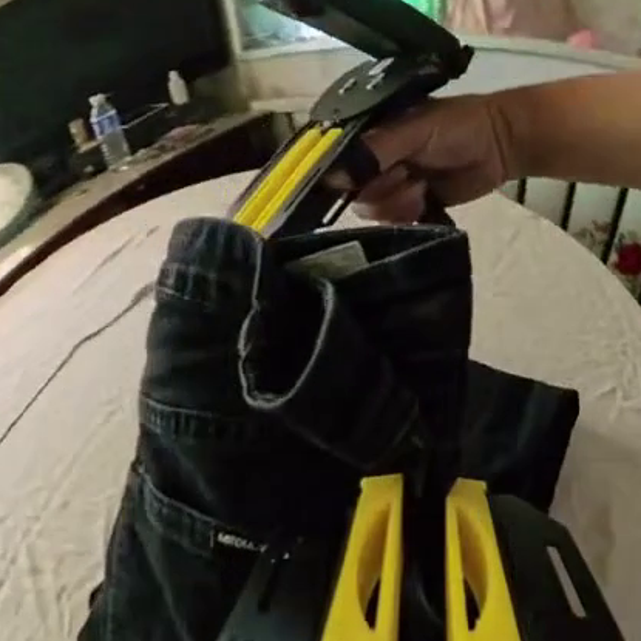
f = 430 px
(1) Does pixel (107,186) appear closer to the camera than pixel (623,309) in this picture? Return a boolean.
Solution: false
(2) Identify the one closer to the camera: pixel (521,354) or pixel (67,423).
Solution: pixel (521,354)
(3) depth from camera for pixel (122,388)
Measure in inches. No need to be exact. Write numbers in words.
Solution: twenty-five inches
(4) Camera-to-pixel (138,246) range in inches? No need to be exact. Write numbers in words.
Solution: forty inches
(5) From where this photo was taken, how far away is pixel (98,373) in inches? No need to be exact. Write numbers in words.
Solution: twenty-seven inches
(6) Pixel (138,246) is how far from pixel (98,373) in inches? No need to be exact. Write numbers in words.
Solution: seventeen inches
(7) Taking depth into account, what's the distance between pixel (122,388) and pixel (521,354) in inches? No need to be exact. Write numbers in words.
Solution: twenty-two inches
